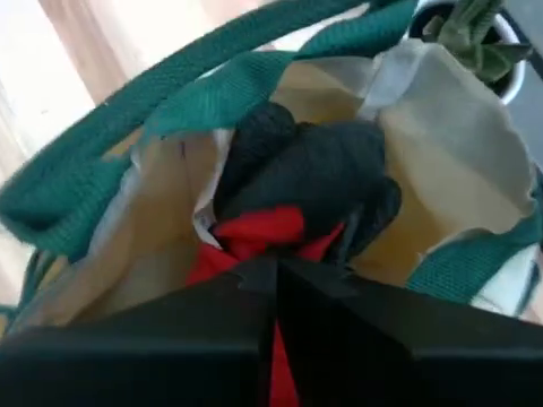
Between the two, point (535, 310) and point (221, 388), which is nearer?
point (221, 388)

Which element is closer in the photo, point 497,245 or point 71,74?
point 497,245

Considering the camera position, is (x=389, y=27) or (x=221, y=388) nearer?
(x=221, y=388)

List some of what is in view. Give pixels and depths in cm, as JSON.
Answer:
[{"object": "red-and-black glove", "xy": [267, 244], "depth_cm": 10.0}]

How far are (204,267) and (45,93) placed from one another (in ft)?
0.62

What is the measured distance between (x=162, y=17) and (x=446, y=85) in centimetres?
20.7

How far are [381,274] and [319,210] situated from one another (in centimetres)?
3.8

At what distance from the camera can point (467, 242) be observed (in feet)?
0.39

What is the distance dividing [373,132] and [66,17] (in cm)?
23.4

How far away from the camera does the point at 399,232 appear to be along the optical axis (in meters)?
0.12

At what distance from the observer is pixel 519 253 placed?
11.8 cm

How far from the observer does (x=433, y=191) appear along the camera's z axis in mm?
121

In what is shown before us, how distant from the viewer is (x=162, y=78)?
0.377 ft

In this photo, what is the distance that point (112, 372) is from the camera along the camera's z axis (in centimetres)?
3.3

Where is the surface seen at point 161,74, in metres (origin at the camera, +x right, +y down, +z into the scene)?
(-0.036, -0.042, 0.116)

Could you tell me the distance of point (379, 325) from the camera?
0.05m

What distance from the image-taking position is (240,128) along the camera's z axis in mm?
103

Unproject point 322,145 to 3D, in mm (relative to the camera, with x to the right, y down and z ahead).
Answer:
(13, -15, 96)
